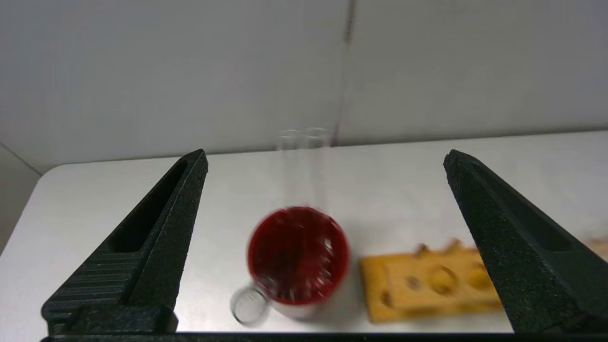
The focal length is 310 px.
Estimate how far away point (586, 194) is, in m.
0.37
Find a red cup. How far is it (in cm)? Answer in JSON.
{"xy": [298, 246], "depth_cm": 30.7}
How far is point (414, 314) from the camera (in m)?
0.29
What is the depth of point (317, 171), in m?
0.40
